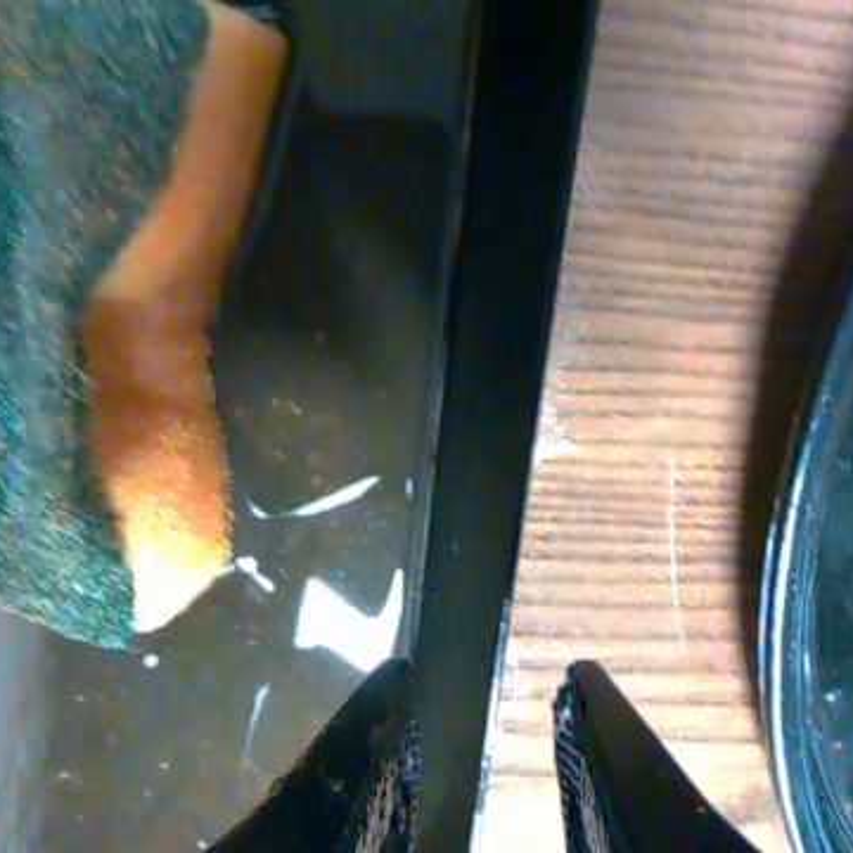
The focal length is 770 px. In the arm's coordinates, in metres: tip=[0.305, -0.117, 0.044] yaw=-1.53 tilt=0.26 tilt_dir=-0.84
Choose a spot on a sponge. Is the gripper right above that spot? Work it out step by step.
Sponge: at (15, 140)
Going straight down, the gripper lands at: (426, 521)
Offset right in the picture ≈ -0.057 m
Offset up in the picture ≈ 0.066 m
Picture right, in the arm's axes = (cos(yaw), sin(yaw)) = (cos(-1.53), sin(-1.53)) = (0.041, -0.999)
Picture up, in the arm's axes = (-sin(yaw), cos(yaw)) = (0.999, 0.041)
Move = offset right × picture right + offset up × picture up = -0.057 × (0.041, -0.999) + 0.066 × (0.999, 0.041) = (0.064, 0.060) m
Target = tip + move = (0.305, -0.117) + (0.064, 0.060) = (0.369, -0.057) m
Distance to move = √(0.064² + 0.060²) = 0.088 m
Lined up (within 0.02 m)? 0.088 ≥ 0.02, so no
